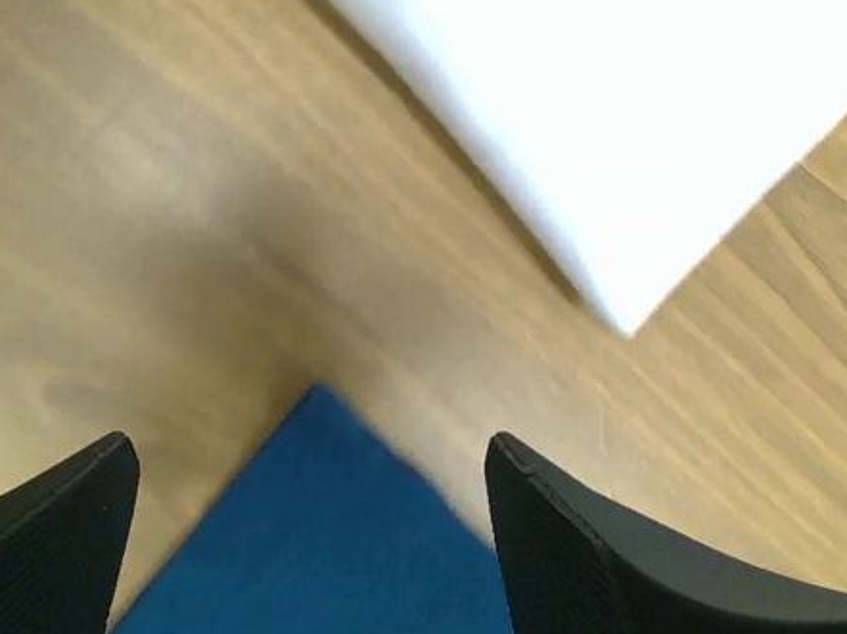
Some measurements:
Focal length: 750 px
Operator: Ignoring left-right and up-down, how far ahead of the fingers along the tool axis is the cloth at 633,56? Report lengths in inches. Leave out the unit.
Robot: 3.0
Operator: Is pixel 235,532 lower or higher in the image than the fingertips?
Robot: lower
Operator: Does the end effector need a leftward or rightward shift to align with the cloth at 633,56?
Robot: right
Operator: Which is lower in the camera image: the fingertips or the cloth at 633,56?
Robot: the fingertips
